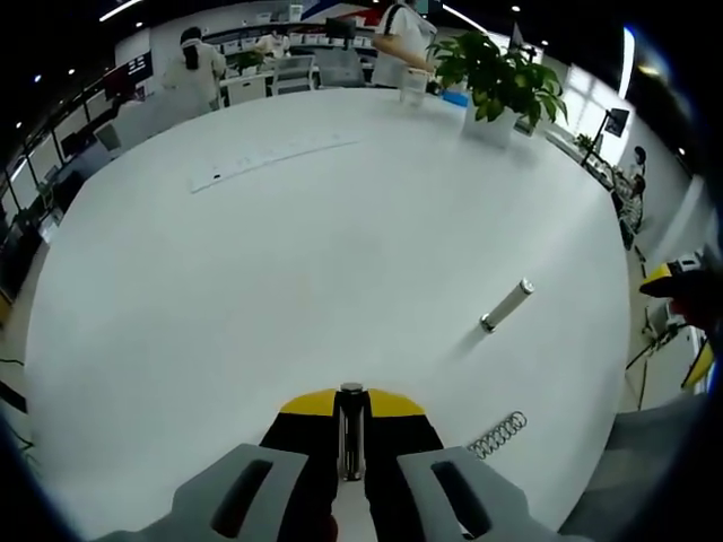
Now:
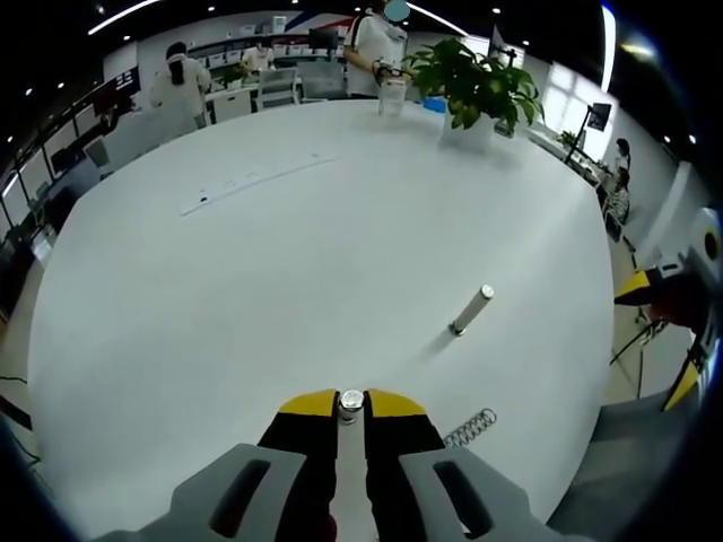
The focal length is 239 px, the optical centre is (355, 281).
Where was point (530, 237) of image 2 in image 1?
[553, 235]
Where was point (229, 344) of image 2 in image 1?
[238, 332]
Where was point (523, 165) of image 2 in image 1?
[542, 163]
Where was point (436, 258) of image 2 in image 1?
[465, 248]
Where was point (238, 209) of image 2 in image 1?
[253, 187]
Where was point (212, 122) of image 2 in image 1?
[226, 105]
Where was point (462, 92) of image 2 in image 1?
[486, 84]
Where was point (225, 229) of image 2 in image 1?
[238, 207]
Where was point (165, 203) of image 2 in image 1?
[174, 181]
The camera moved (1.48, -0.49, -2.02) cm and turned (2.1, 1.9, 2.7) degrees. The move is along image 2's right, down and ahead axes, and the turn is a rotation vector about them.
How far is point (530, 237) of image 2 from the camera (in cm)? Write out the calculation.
In image 1: (553, 235)
Lens distortion: too large to triangulate
Depth: about 30.8 cm
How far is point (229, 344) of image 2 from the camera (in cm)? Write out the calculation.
In image 1: (238, 332)
Lens distortion: too large to triangulate
Depth: about 17.2 cm
